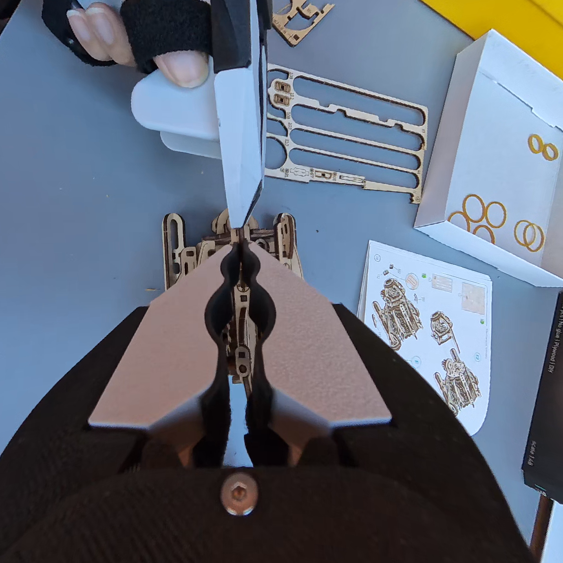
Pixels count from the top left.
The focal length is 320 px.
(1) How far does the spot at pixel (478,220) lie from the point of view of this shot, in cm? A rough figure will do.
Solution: roughly 33 centimeters
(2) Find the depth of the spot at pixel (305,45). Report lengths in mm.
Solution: roughly 262 millimeters
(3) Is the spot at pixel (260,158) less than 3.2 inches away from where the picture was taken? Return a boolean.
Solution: false
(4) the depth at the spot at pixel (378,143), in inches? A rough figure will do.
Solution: roughly 11 inches
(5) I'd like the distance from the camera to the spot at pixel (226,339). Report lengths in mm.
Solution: roughly 156 millimeters
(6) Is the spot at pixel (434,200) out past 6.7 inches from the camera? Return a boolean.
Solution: true
